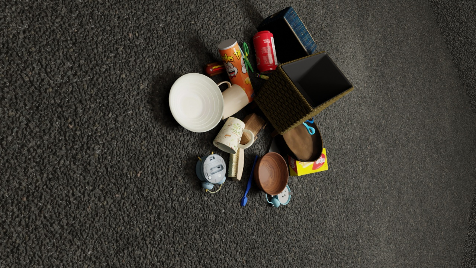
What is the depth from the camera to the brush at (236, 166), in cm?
111.7
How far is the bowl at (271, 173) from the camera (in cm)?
119.0
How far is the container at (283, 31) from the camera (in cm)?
128.0
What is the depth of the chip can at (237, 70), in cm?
111.2
